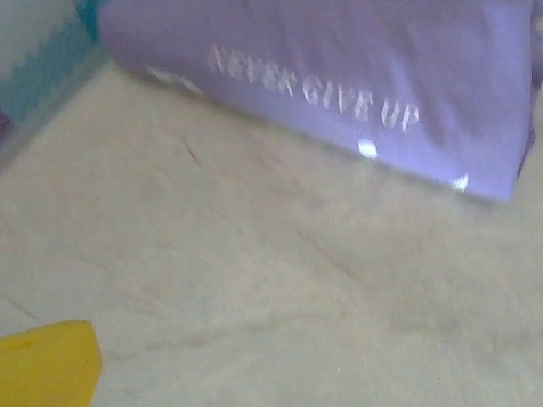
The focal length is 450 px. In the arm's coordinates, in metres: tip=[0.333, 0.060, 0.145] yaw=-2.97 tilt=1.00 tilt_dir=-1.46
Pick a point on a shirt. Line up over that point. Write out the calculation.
Shirt: at (338, 95)
Going straight down, the gripper lands at: (297, 397)
Gap right in the picture: about 0.016 m
Gap up in the picture: about 0.139 m
Picture right, in the arm's axes = (cos(yaw), sin(yaw)) = (cos(-2.97), sin(-2.97)) = (-0.985, -0.171)
Picture up, in the arm's axes = (-sin(yaw), cos(yaw)) = (0.171, -0.985)
Move = gap right * picture right + gap up * picture up = 0.016 * (-0.985, -0.171) + 0.139 * (0.171, -0.985) = (0.008, -0.140) m
New position = tip + move = (0.333, 0.060) + (0.008, -0.140) = (0.341, -0.080) m
Distance to move = sqrt(0.008^2 + (-0.140)^2) = 0.140 m
Lined up to begin with (within 0.02 m)? 0.140 >= 0.02, so no
